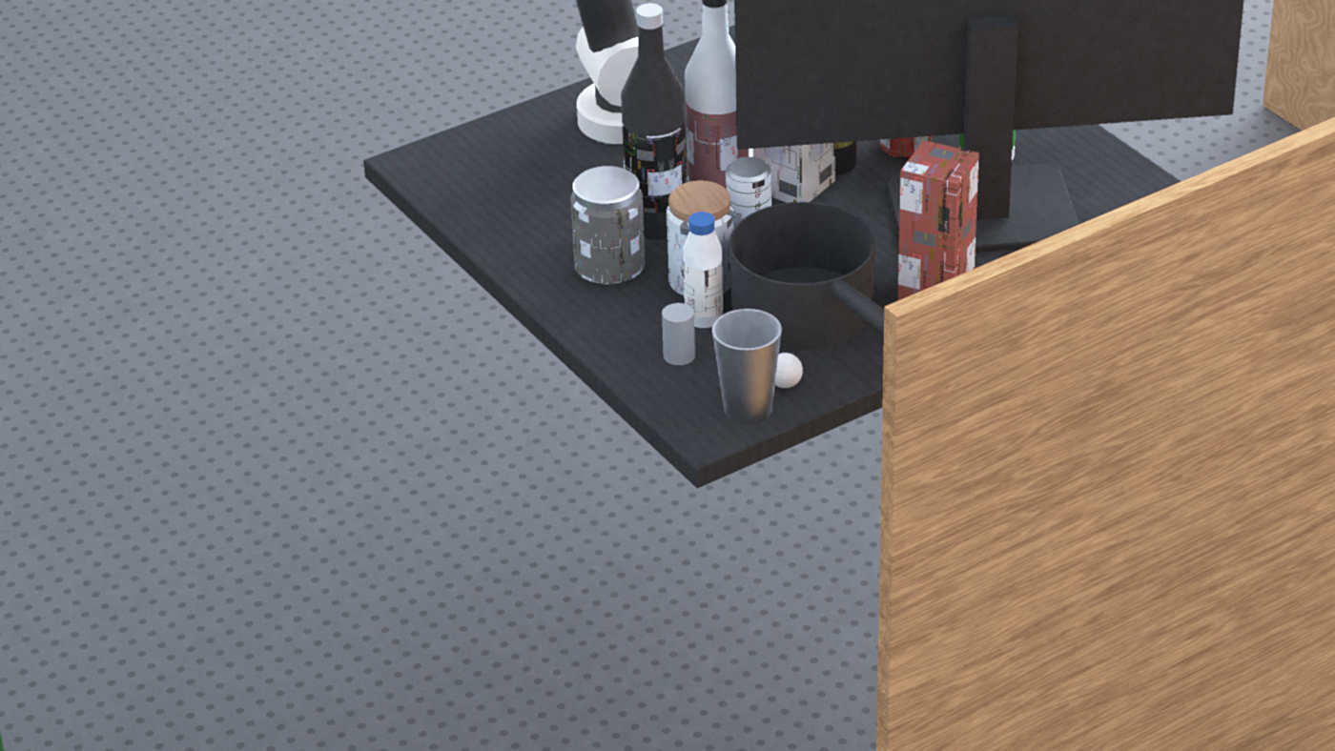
The box @ column 936, row 216 is at a depth of 3.52 m.
The cylinder @ column 678, row 334 is at a depth of 3.54 m.
The point at column 775, row 178 is at a depth of 3.82 m.
The monitor @ column 979, row 82 is at a depth of 3.65 m.
The bottle @ column 703, row 270 is at a depth of 3.57 m.
